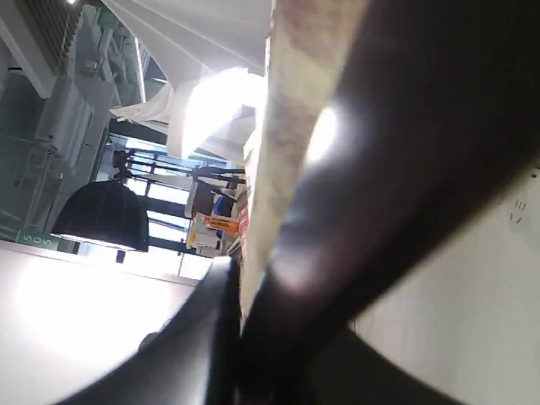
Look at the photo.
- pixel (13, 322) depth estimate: 3.76 meters
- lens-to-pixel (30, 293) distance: 3.90 meters
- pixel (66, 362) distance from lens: 3.69 meters
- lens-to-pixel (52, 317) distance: 3.82 meters
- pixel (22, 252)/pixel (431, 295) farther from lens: pixel (22, 252)
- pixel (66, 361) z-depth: 3.69 meters
